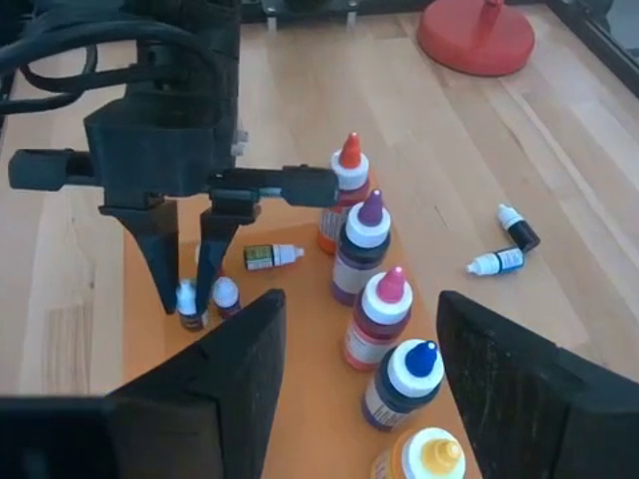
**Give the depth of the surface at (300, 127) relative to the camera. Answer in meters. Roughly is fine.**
0.46 meters.

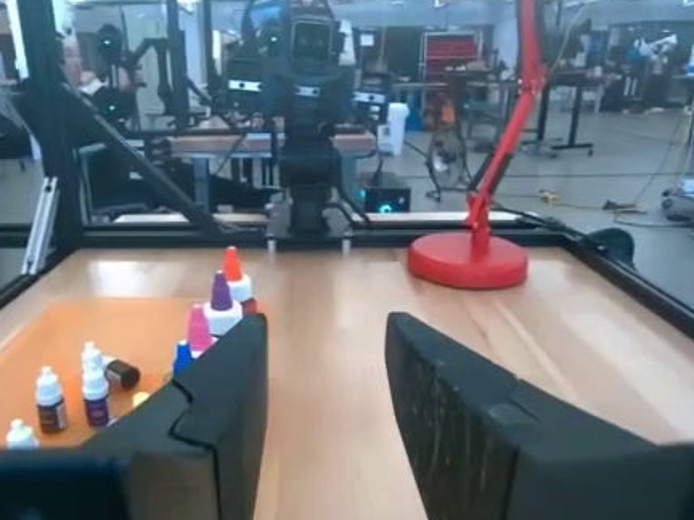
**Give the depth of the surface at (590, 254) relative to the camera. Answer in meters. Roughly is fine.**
0.72 meters.

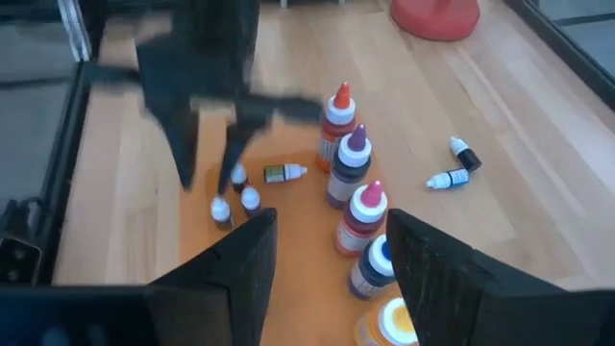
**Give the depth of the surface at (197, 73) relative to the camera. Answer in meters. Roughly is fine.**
0.19 meters.

